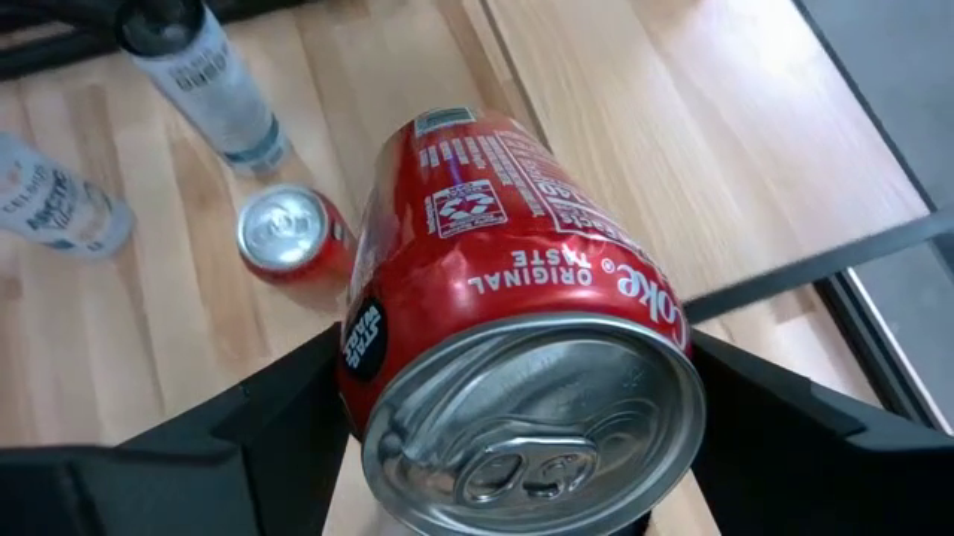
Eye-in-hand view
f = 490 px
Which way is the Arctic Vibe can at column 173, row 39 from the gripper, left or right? left
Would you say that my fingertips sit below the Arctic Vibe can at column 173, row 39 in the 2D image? yes
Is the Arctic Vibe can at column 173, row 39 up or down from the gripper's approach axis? up
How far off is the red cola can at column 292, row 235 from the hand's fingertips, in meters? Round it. 0.21
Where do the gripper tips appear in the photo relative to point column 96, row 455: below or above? above
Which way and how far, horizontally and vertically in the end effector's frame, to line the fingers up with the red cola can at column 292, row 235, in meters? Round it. 0.12 to the left and 0.03 down
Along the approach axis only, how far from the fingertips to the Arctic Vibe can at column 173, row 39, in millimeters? 217
